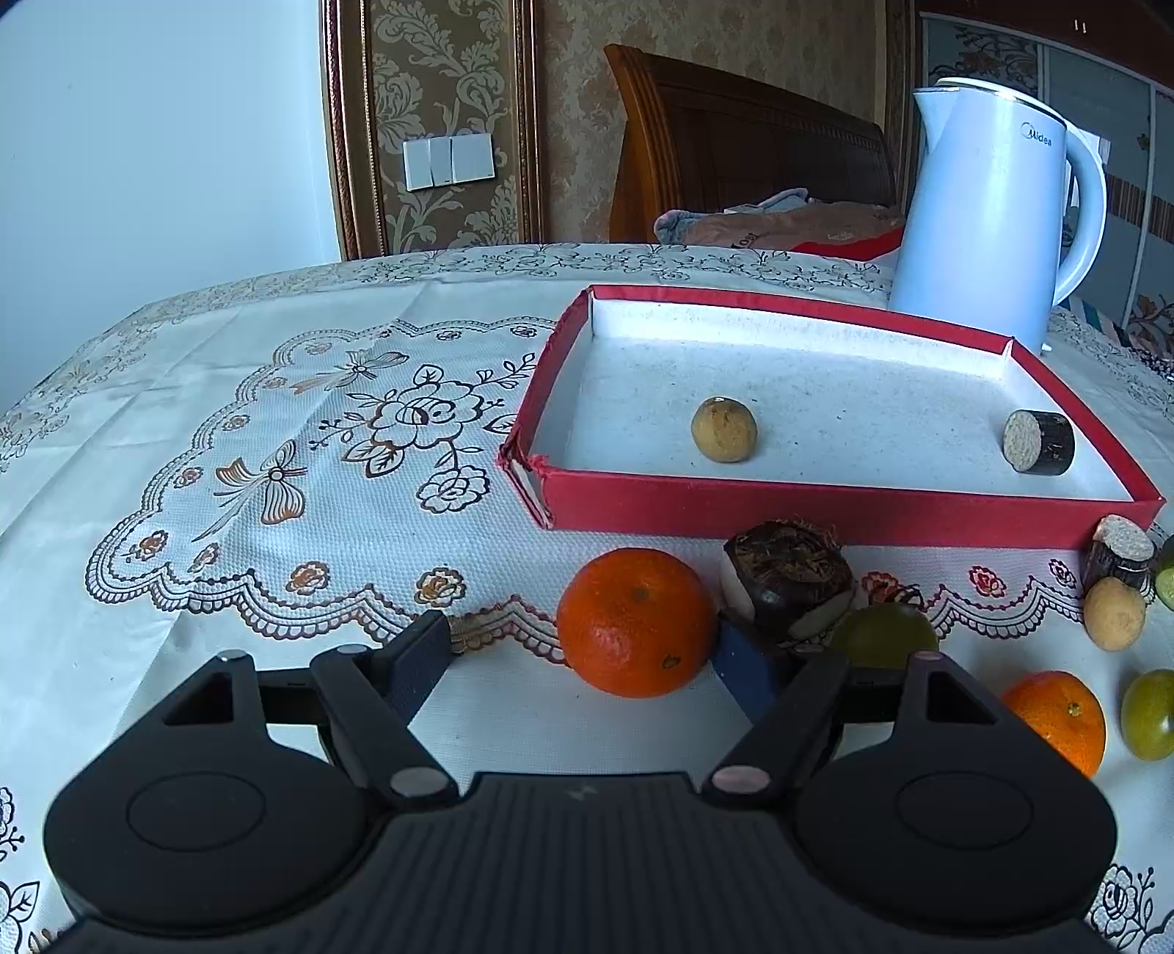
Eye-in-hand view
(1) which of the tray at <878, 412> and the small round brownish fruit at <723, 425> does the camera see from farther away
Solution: The tray.
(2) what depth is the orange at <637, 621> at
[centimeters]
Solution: 13.8 centimeters.
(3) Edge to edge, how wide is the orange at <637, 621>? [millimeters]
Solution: 43 millimeters.
